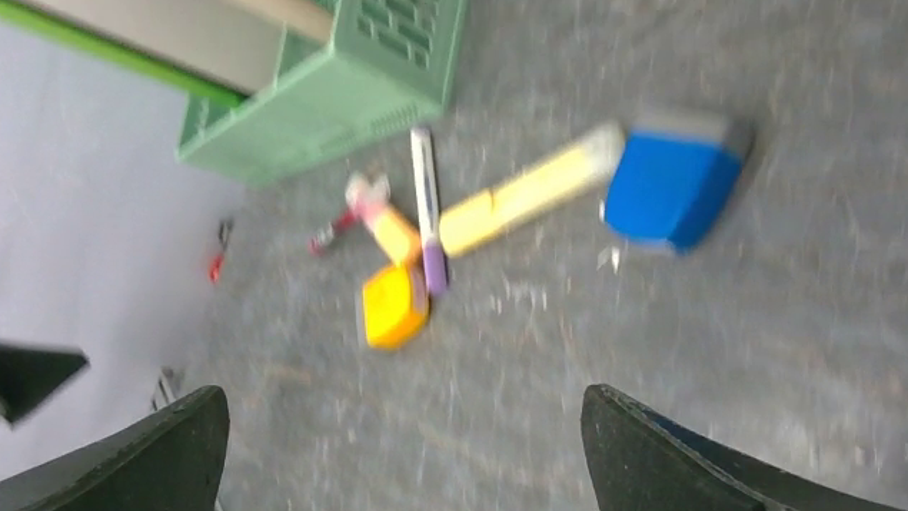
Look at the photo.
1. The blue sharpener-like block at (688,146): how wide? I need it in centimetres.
Roughly 4.5 centimetres.
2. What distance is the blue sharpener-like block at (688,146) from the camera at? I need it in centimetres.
Roughly 23.6 centimetres.
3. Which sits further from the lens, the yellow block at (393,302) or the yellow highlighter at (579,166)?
The yellow block.
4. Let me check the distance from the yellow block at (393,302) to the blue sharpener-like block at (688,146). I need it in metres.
Roughly 0.191 metres.
